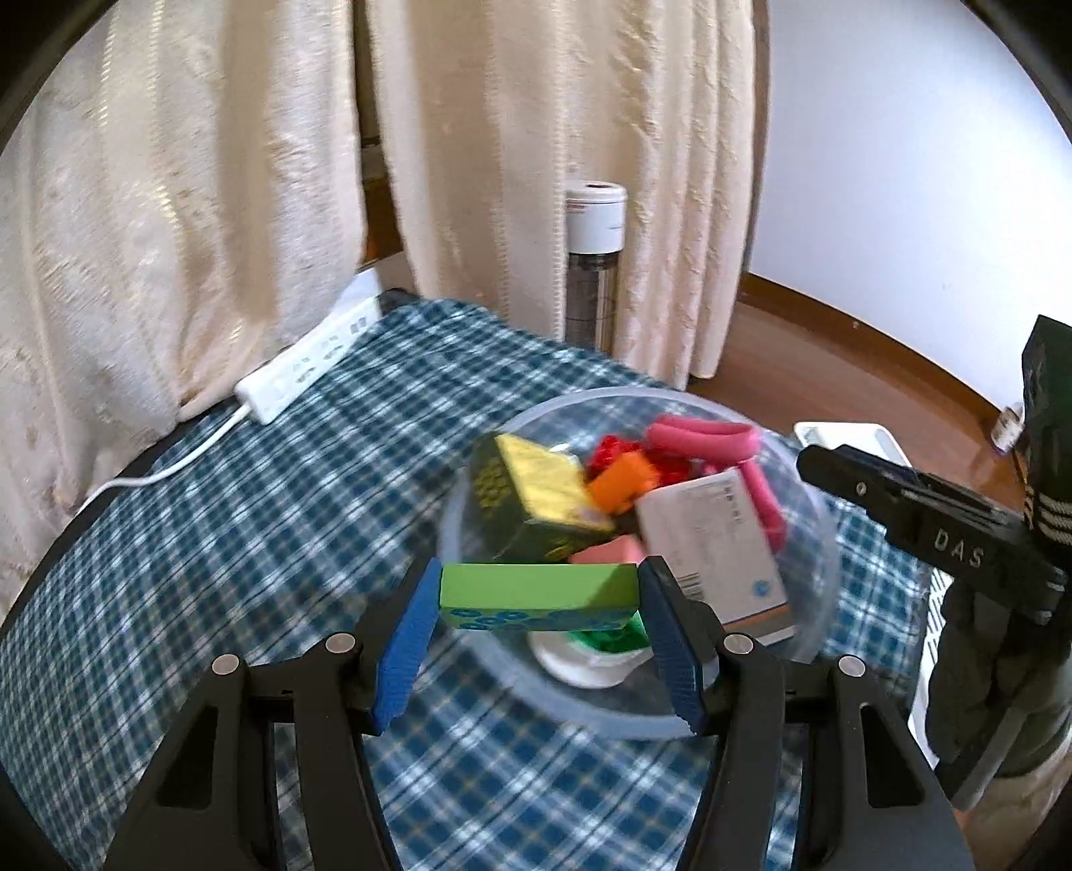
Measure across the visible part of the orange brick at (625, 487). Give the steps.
Actual span: about 2.5 cm
Edge pixels: (608, 466), (636, 500)
Apparent span = sqrt((636 - 608)^2 + (500 - 466)^2) = 44 px
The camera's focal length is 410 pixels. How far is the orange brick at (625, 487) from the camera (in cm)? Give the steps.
Distance = focal length * actual span / apparent span = 410 * 2.5 / 44 = 23.3 cm
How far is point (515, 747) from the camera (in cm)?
15.9
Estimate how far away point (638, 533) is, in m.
0.217
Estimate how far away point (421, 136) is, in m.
0.391
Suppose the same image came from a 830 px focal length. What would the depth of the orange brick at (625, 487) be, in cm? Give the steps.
Distance = focal length * actual span / apparent span = 830 * 2.5 / 44 = 47.2 cm
